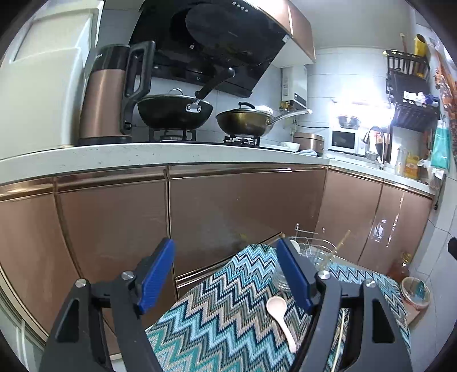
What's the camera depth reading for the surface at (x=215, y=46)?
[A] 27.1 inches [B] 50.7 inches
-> [A]
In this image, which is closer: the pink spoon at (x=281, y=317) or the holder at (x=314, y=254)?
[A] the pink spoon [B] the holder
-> [A]
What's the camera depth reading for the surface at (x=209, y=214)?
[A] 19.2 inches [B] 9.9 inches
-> [A]
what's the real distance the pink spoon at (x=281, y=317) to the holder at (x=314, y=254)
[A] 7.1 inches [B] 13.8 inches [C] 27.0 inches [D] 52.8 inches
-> [A]
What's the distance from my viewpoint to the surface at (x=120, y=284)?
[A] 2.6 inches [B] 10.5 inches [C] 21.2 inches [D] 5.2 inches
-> [A]
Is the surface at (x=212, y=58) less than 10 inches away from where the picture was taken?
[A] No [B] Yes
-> [A]
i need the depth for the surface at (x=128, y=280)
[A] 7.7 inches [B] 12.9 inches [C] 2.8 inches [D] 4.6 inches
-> [C]
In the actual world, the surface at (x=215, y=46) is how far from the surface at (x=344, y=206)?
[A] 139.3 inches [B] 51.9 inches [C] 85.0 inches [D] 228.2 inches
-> [B]
